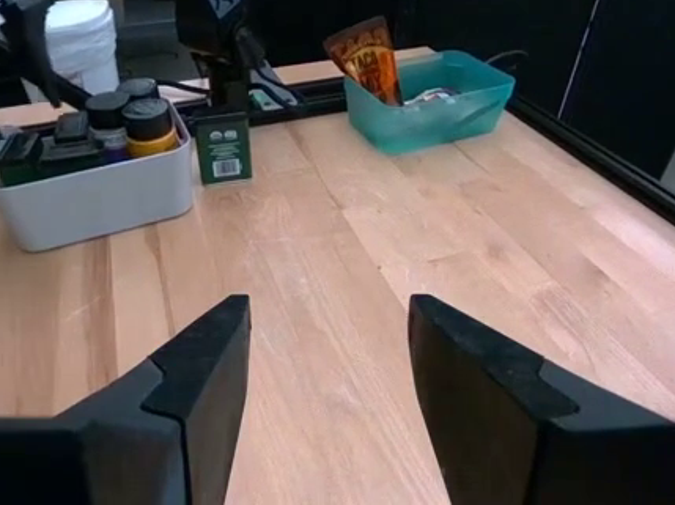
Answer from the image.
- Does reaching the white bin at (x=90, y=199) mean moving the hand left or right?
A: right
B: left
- B
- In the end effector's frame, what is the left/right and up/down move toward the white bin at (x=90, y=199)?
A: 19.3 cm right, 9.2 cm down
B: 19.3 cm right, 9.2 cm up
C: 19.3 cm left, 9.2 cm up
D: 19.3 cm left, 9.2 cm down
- D
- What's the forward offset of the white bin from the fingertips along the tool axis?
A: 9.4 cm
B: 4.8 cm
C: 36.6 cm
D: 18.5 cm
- C
